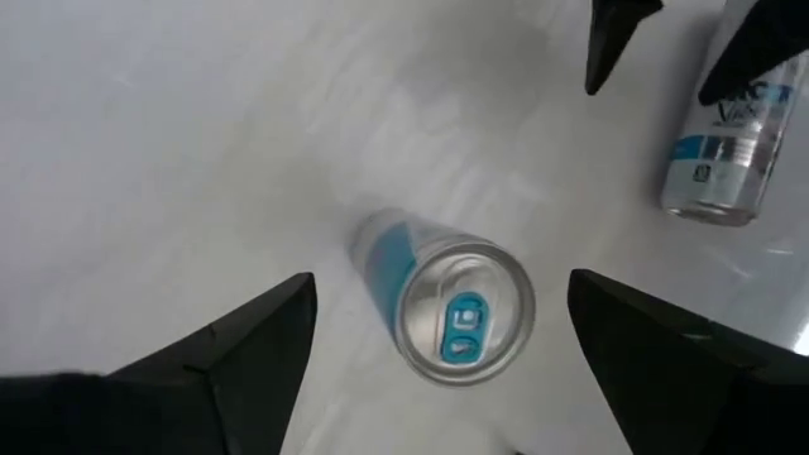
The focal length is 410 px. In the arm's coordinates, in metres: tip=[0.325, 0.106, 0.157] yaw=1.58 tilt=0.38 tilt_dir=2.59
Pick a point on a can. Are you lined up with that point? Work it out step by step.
Can: pixel (450, 288)
Spot straight below the gripper: (410, 278)
Error right in the image ~ 0.014 m
Error up in the image ~ -0.003 m
Image right, in the arm's axes = (cos(yaw), sin(yaw)) = (cos(1.58), sin(1.58)) = (-0.009, 1.000)
Image up, in the arm's axes = (-sin(yaw), cos(yaw)) = (-1.000, -0.009)
Move = error right * image right + error up * image up = 0.014 * (-0.009, 1.000) + (-0.003) * (-1.000, -0.009) = (0.003, 0.014) m
Goal = tip + move = (0.325, 0.106) + (0.003, 0.014) = (0.328, 0.120) m
Distance to move = sqrt(0.003**2 + 0.014**2) = 0.014 m
Lined up (within 0.02 m)? 0.014 < 0.02, so yes
